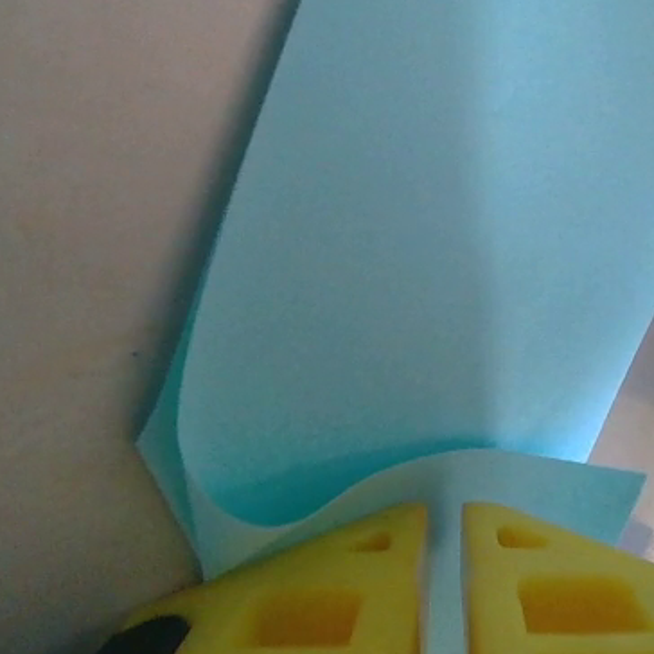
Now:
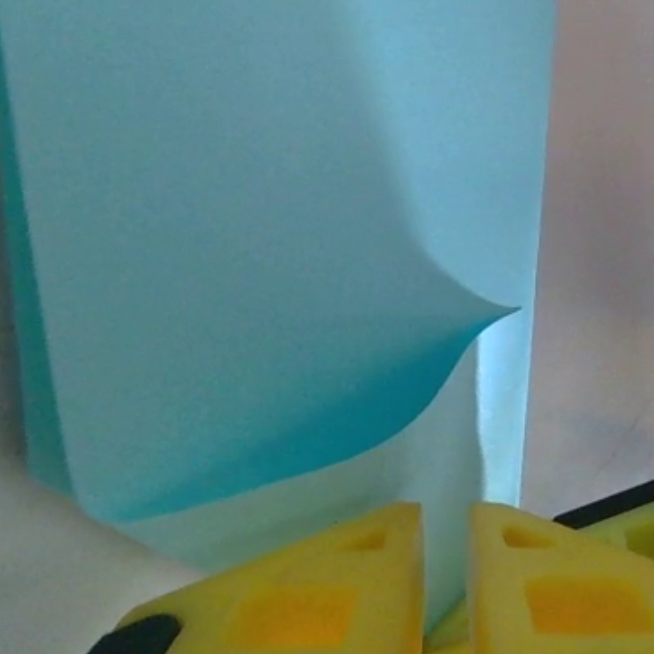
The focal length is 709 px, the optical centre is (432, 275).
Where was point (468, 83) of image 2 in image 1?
[636, 123]
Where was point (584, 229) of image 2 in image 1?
out of view
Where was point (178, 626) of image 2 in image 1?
on the gripper
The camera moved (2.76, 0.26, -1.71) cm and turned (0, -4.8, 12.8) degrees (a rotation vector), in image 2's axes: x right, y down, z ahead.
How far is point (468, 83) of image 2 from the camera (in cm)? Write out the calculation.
Same point in image 1: (636, 123)
Lens distortion: small
Corrected for the turn = (636, 123) rotated by (0, 4.8, -12.8) degrees = (661, 70)
Parallax in x = 661 − 468 = 193 px
Pixels from centre = 661 − 432 = 229 px
Depth = (focal length × move right − pixels from centre × move ahead) ÷ parallax = (709 × 2.76 − 229 × (-1.71)) ÷ 193 = (1956.84 − (-391.59)) ÷ 193 = 2348.43 ÷ 193 = 12.2 cm
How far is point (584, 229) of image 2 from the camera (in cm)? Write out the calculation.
Same point in image 1: out of view, so can't triangulate
Depth by eye ≈ 15.8 cm
